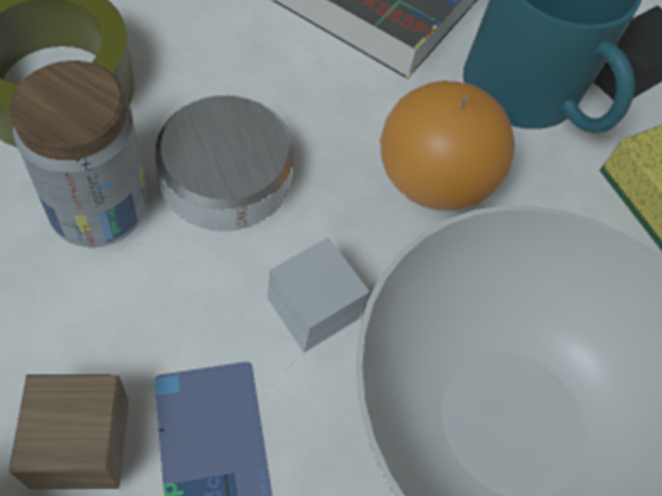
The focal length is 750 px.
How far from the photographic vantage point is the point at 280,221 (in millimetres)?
465

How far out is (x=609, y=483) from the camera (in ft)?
1.336

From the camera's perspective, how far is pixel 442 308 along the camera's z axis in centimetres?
42.7

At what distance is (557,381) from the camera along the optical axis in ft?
1.424

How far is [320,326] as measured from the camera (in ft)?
1.324

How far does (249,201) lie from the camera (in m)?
0.431

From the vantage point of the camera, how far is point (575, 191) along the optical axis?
1.640ft

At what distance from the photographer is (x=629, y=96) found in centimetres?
44.7

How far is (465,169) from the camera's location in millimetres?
424
